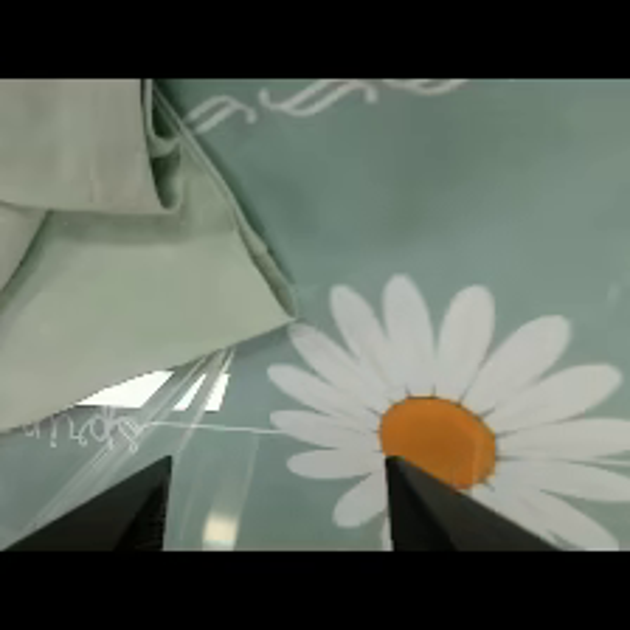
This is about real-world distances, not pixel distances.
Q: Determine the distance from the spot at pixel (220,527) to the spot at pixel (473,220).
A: I'd say 0.177 m.
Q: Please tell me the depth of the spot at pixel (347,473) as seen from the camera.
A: 0.234 m.
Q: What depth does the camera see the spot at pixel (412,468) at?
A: The spot at pixel (412,468) sits about 0.185 m away.
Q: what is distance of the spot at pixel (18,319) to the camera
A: 0.264 m, roughly.
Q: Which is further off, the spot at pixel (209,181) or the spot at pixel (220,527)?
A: The spot at pixel (220,527) is more distant.
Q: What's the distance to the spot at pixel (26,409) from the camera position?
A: Somewhere near 0.296 m.
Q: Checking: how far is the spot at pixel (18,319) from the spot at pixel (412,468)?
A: My estimate is 0.171 m.
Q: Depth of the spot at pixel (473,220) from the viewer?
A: About 0.170 m from the camera.
